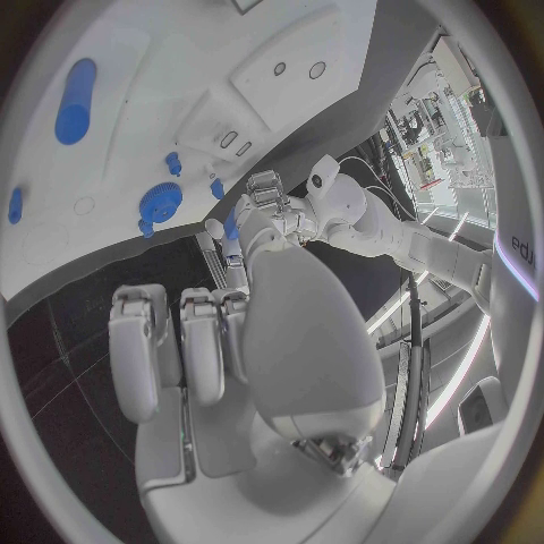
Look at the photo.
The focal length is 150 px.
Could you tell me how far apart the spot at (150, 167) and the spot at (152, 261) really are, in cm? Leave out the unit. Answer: 69.2
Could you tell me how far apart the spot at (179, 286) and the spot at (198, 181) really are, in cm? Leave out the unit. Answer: 68.7
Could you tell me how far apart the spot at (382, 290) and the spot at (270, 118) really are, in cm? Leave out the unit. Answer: 138.4
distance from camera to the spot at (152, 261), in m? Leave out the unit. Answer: 0.638
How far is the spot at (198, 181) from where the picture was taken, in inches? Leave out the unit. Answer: 8.1
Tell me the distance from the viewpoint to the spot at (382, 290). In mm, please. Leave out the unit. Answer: 1088
